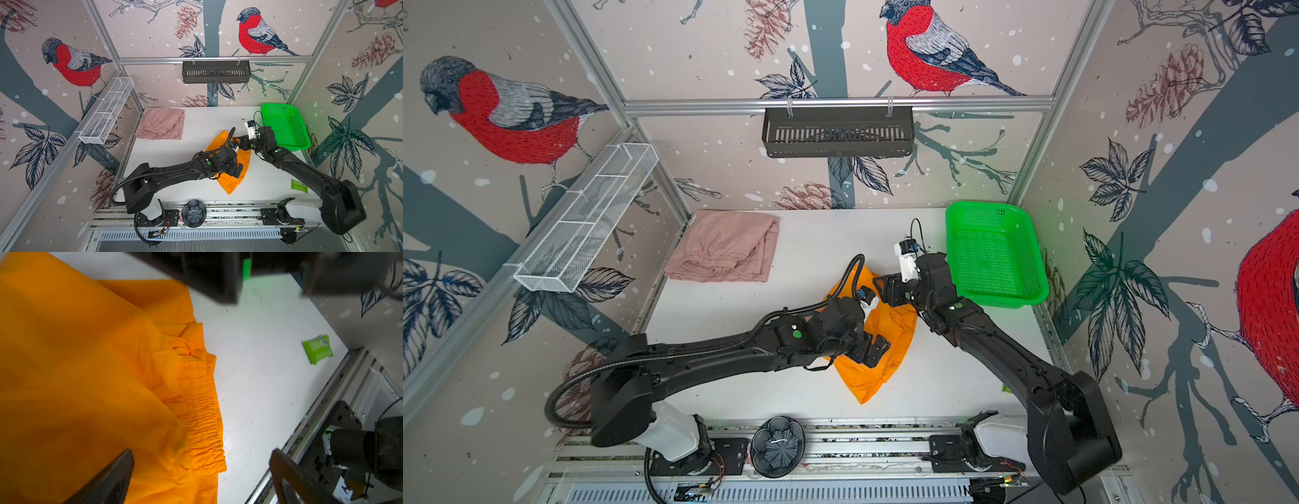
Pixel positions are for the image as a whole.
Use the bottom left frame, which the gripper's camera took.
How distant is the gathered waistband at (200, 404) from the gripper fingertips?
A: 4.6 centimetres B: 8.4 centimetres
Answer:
B
